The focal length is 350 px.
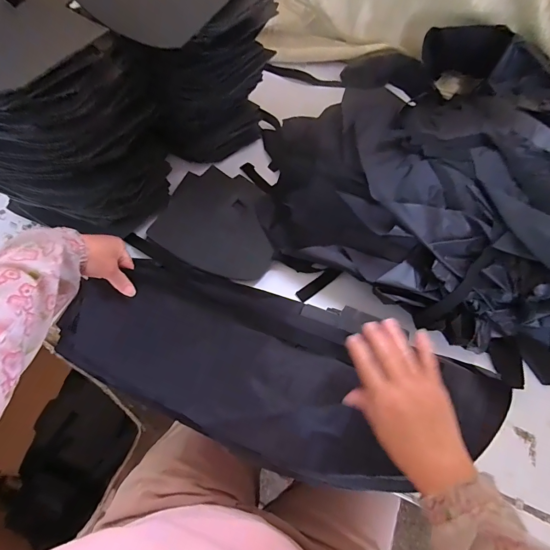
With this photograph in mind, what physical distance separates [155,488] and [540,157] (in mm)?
723

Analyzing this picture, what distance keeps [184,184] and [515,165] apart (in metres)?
0.549

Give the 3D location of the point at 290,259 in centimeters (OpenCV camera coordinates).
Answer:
(2.6, -2.6, 58.9)

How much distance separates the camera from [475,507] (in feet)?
0.959

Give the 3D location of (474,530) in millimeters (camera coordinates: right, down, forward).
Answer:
(161, 206, 281)

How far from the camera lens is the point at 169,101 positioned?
1.781 ft

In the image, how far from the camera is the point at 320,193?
589mm

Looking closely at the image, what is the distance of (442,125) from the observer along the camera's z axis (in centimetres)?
56.0

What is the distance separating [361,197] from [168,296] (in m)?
0.329

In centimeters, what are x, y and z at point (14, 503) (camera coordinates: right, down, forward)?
(-74.7, 65.6, 99.9)

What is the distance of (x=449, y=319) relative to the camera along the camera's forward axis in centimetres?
52.2

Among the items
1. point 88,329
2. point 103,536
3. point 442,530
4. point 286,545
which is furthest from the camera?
point 88,329

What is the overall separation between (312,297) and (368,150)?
0.825 ft

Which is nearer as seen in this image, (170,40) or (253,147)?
(170,40)

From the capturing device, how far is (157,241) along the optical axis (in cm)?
61.3

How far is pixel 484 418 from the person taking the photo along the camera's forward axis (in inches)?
15.32

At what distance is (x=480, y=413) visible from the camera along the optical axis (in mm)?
393

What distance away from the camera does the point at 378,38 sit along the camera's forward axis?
2.607 ft

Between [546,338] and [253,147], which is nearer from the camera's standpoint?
[546,338]

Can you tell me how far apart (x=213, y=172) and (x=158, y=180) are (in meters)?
0.107

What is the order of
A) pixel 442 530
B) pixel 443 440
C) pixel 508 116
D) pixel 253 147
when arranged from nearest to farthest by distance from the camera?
1. pixel 442 530
2. pixel 443 440
3. pixel 508 116
4. pixel 253 147

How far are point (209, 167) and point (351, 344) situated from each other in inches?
17.49

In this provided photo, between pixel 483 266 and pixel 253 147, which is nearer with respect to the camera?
pixel 483 266
